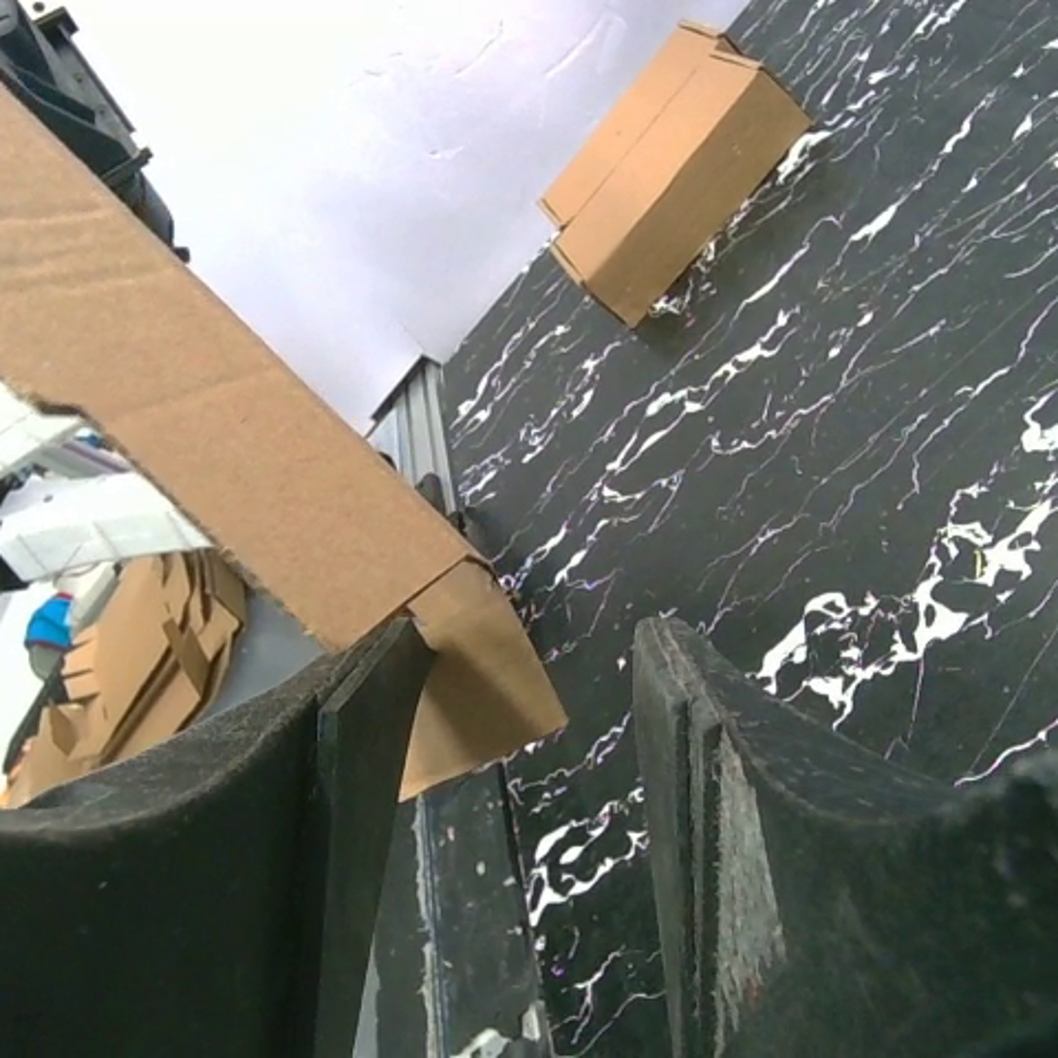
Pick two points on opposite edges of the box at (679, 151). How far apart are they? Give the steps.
True size ≈ 18.2 cm
Edge pixels: (571, 277), (757, 62)
Apparent size = √((757 - 571)² + (277 - 62)²) = 284 px
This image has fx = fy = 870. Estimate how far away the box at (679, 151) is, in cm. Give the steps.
Depth = focal length · true size / apparent size = 870 · 18.2 / 284 = 55.8 cm
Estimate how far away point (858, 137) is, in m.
0.524
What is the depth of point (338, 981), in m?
0.109
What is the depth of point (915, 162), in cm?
47.2
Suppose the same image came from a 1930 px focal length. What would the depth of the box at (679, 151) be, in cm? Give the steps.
Depth = focal length · true size / apparent size = 1930 · 18.2 / 284 = 123.7 cm
